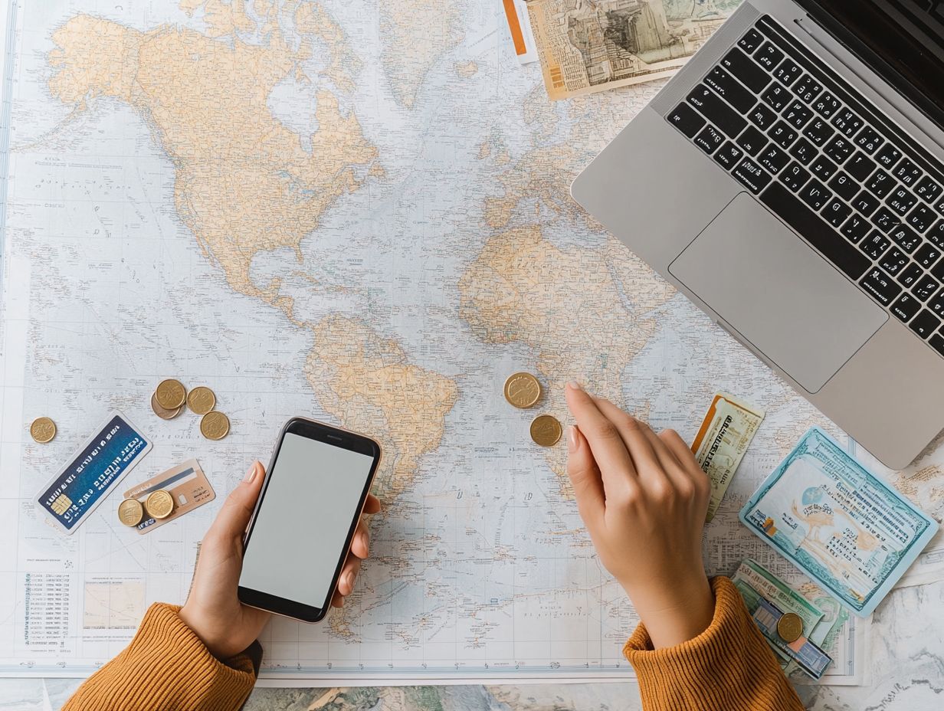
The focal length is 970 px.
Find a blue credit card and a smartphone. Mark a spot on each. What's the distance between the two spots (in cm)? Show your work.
Blue credit card: at (93, 472), depth ≈ 71.6 cm
Smartphone: at (305, 517), depth ≈ 68.7 cm
Offset across the image ≈ 16.4 cm
Depth offset = 71.6 - 68.7 = 2.9 cm
Straight-line distance = sqrt(offset across the image^2 + depth offset^2) = sqrt(16.4^2 + 2.9^2) = 16.7 cm
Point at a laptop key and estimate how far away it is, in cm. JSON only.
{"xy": [814, 230], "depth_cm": 67.9}
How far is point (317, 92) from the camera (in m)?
0.73
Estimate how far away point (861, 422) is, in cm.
68.5
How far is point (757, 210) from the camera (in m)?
0.68
